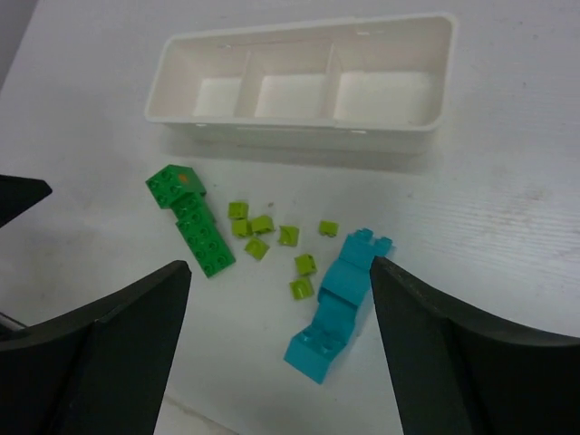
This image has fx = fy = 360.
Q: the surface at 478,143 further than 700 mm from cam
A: no
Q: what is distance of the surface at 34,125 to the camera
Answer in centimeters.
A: 51.5
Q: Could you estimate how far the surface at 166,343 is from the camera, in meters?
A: 0.123
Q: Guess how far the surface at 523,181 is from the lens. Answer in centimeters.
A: 27.9
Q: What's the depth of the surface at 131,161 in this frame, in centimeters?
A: 43.0
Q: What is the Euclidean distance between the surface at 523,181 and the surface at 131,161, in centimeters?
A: 40.6
